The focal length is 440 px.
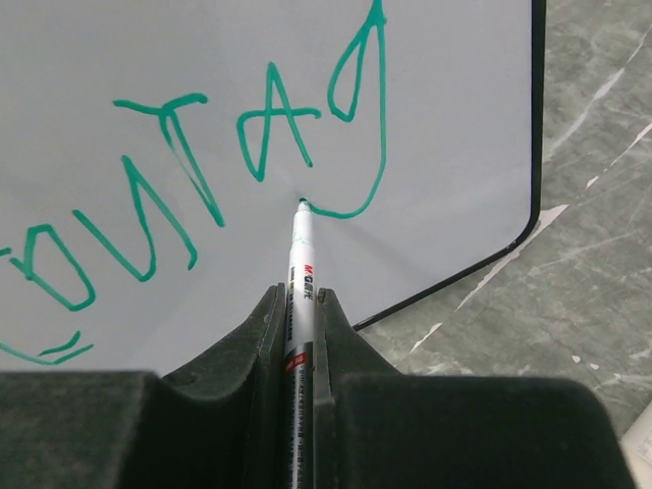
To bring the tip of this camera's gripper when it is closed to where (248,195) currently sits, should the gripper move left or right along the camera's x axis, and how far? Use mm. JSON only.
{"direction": "left", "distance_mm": 24}

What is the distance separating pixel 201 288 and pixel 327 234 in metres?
0.06

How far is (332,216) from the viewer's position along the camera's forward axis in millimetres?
199

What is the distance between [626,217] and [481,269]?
3.90 inches

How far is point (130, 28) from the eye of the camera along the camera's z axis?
0.422 ft

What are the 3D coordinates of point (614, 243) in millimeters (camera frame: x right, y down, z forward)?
(185, 0, 283)

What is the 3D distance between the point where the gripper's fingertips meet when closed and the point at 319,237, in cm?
6.0

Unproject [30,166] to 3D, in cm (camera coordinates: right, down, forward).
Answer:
(-9.7, -2.6, 14.3)

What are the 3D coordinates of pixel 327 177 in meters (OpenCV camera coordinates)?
(0.001, -0.028, 0.185)

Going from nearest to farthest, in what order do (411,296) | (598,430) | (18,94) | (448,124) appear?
(598,430), (18,94), (448,124), (411,296)

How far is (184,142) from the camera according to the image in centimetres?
15.6

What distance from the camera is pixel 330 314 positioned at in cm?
11.6

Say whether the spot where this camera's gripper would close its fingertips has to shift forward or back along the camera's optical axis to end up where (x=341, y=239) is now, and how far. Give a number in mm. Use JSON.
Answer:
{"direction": "forward", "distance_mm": 61}

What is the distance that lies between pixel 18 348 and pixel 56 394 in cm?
19.2

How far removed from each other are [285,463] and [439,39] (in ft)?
0.49

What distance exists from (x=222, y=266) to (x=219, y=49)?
93 mm

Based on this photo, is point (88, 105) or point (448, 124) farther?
point (448, 124)

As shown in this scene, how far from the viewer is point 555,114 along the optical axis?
12.19 inches

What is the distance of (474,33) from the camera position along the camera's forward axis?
0.17 m

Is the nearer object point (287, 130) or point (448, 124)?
point (287, 130)

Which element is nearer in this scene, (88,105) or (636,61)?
(88,105)

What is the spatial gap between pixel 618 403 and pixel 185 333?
24.9cm

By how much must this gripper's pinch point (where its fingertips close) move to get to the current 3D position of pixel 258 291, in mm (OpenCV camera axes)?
(-25, 5, 65)

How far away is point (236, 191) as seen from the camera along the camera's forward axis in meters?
0.17

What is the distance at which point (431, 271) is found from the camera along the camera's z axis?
0.25 metres

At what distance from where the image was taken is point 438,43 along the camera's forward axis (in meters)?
0.16

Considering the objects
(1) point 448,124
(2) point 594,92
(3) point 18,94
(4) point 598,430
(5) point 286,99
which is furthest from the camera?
(2) point 594,92
